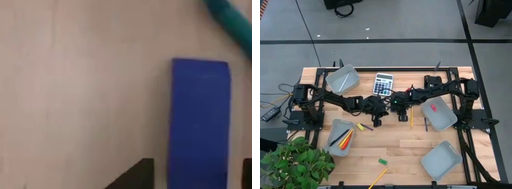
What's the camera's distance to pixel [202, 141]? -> ~10.8 cm.
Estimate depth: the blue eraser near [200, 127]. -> ~10.8 cm.
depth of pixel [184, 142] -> ~10.8 cm.
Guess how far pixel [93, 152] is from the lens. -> ~11.7 cm.
